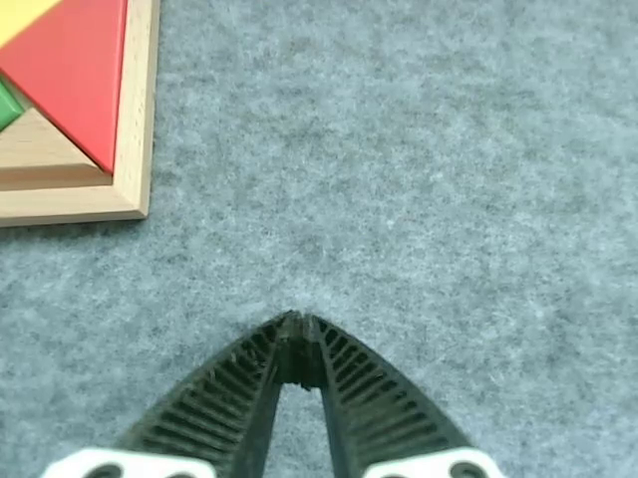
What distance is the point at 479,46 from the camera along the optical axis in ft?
0.591

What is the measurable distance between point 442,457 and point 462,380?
71 mm

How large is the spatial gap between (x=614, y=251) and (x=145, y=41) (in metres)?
0.185

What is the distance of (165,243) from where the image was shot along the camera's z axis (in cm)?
15.6

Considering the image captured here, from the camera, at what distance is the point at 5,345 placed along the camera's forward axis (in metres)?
0.146

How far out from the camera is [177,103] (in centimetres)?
17.2

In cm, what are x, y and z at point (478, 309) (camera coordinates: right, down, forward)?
(4.9, 2.3, 15.0)

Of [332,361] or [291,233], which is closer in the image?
[332,361]

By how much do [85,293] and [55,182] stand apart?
0.040 meters

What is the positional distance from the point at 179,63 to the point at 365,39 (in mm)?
74

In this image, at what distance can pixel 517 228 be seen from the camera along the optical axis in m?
0.158

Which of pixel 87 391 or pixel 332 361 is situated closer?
pixel 332 361

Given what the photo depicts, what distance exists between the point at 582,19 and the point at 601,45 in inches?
0.55

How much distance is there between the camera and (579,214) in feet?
0.524

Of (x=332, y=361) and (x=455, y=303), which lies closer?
(x=332, y=361)

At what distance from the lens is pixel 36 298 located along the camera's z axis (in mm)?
150

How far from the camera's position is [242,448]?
0.082 meters

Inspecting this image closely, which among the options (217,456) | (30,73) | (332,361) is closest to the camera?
(217,456)

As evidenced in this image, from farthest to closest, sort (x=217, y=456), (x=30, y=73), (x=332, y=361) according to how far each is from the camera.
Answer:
(x=30, y=73) → (x=332, y=361) → (x=217, y=456)

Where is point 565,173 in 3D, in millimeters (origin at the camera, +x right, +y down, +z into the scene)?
(86, -24, 164)

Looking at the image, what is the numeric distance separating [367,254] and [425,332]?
0.032m

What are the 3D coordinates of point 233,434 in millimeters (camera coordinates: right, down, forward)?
(-18, 36, 84)

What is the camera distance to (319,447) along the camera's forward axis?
0.138 meters
